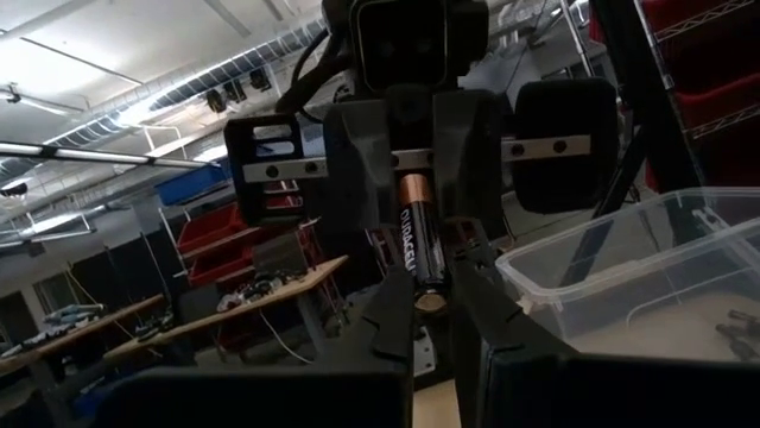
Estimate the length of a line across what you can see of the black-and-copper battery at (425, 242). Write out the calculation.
Physical size ≈ 1.2 cm
Edge pixels: (403, 247), (439, 239)
Size in pixels = √((439 - 403)² + (247 - 239)²) = 37 px
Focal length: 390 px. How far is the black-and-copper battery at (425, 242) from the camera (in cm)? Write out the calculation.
Depth = focal length × physical size / size in pixels = 390 × 1.2 / 37 = 12.6 cm
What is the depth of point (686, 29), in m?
1.16
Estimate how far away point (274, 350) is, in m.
3.06
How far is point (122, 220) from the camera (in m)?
4.03
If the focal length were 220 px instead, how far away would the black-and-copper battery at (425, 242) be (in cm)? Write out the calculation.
Depth = focal length × physical size / size in pixels = 220 × 1.2 / 37 = 7.1 cm
